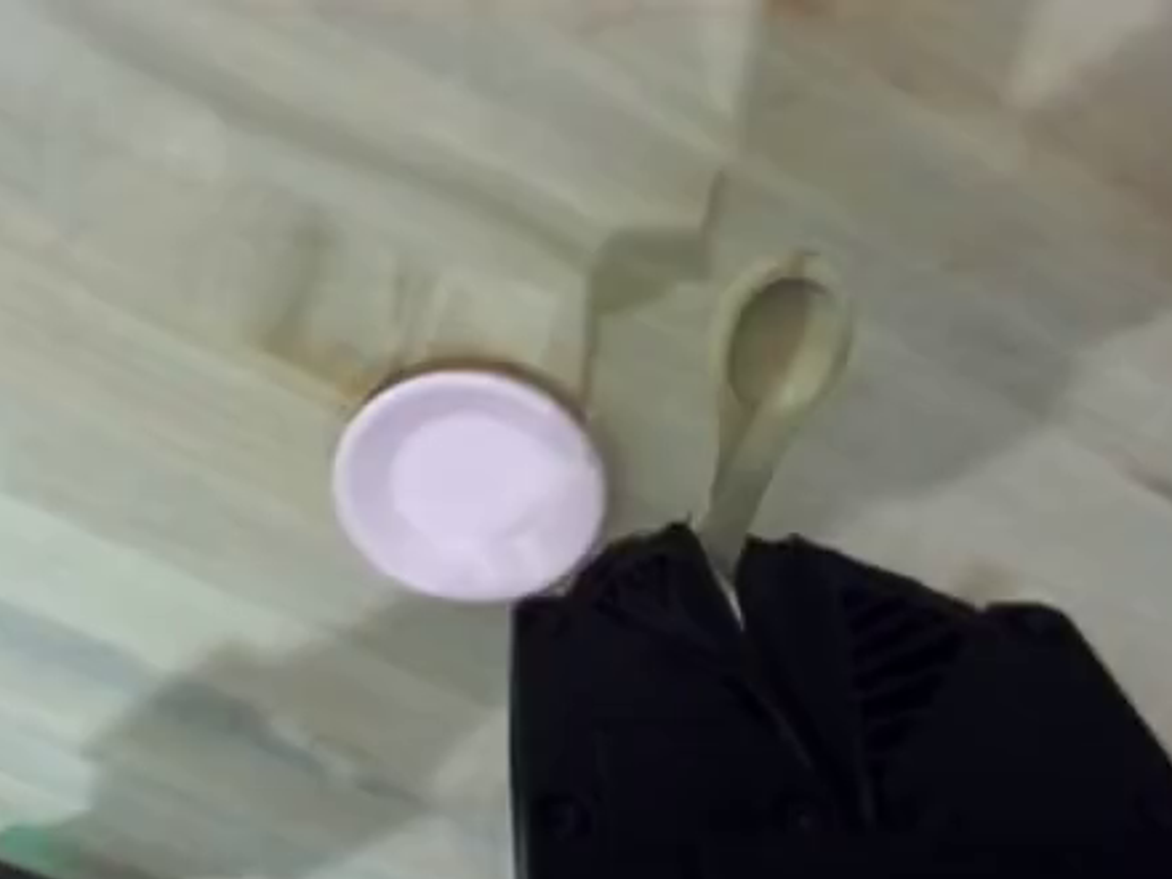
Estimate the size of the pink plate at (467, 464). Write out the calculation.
Real size ≈ 7.9 cm
Edge pixels: (334, 486), (603, 486)
Apparent size = 603 - 334 = 269 px
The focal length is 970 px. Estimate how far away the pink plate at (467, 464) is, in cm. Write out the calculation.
Depth = focal length × real size / apparent size = 970 × 7.9 / 269 = 28.5 cm
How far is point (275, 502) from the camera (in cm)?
30.5
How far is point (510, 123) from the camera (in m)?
0.24
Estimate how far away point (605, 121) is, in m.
0.24
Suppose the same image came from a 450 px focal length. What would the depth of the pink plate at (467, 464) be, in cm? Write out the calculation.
Depth = focal length × real size / apparent size = 450 × 7.9 / 269 = 13.2 cm
